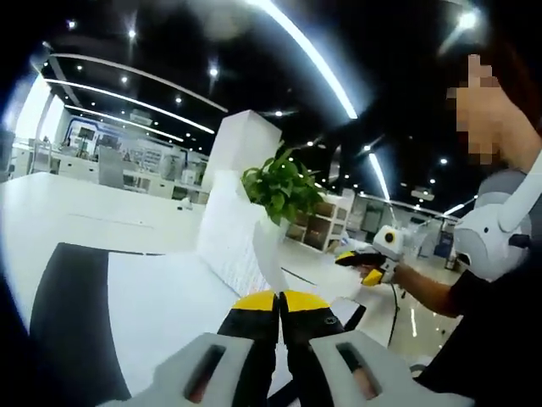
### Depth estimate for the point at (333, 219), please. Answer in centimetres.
Roughly 68.9 centimetres.

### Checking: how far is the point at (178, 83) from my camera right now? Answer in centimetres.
The point at (178, 83) sits about 268.8 centimetres away.

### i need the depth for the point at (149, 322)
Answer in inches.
Close to 4.8 inches.

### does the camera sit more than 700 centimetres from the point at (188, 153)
no

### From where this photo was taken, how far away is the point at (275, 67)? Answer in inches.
Looks like 85.4 inches.

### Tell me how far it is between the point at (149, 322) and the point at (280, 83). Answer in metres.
About 3.274 metres apart.

